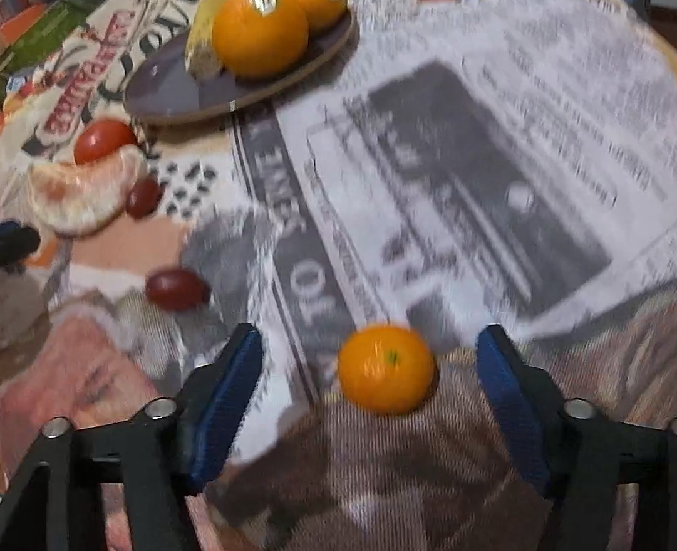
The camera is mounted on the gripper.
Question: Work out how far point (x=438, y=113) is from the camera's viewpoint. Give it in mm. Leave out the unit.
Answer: 197

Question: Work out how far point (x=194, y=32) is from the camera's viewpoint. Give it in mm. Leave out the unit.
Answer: 247

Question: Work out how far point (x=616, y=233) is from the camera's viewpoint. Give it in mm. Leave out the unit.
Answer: 141

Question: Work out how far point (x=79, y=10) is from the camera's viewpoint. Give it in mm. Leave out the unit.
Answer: 1066

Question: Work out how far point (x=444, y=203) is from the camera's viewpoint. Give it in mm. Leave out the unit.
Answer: 173

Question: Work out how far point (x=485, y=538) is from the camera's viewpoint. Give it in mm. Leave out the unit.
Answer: 104

